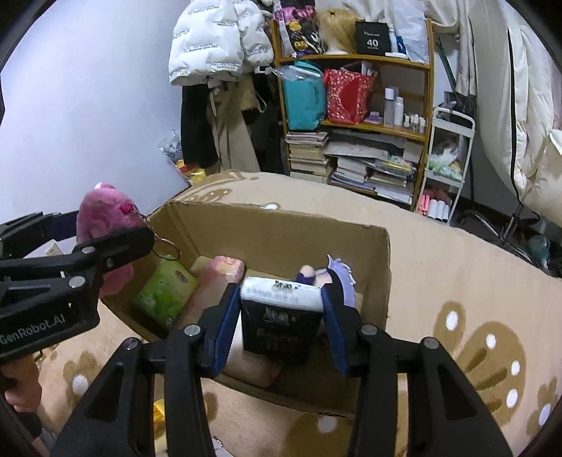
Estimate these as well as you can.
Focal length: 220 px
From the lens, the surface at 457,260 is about 10.2 inches away.
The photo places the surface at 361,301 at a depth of 8.9 inches.
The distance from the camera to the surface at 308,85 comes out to 29.6 inches.
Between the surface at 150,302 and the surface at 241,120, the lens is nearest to the surface at 150,302.
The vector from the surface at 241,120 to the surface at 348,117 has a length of 20.5 inches.
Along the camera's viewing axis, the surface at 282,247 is 8.9 inches out.
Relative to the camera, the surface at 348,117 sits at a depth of 32.4 inches.
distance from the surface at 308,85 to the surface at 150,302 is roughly 36.4 inches
